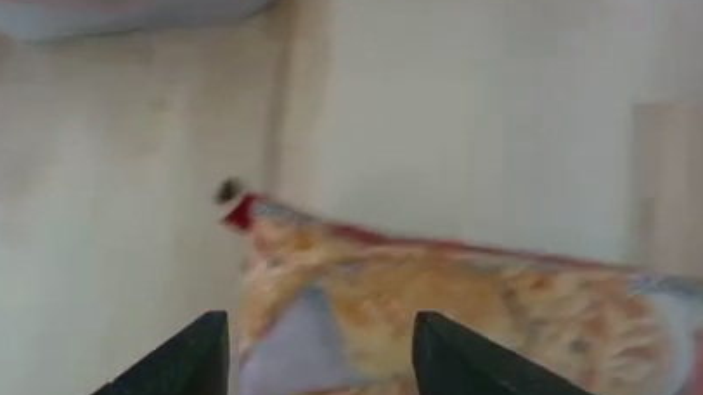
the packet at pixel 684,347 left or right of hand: Right.
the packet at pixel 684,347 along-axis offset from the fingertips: 0.6 in.
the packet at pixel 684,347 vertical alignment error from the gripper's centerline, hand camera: 0.5 in down.
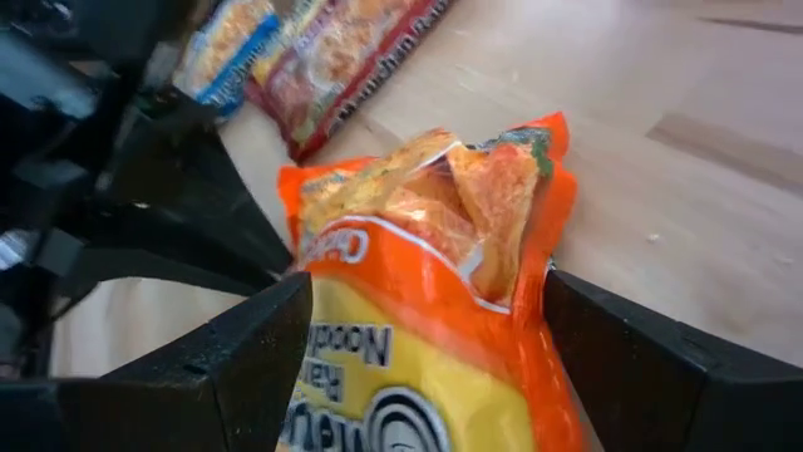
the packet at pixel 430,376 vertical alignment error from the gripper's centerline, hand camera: 0.3 in down.
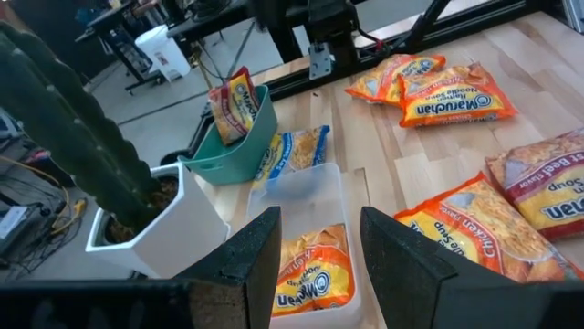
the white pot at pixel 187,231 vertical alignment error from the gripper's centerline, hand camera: 5.3 in down.
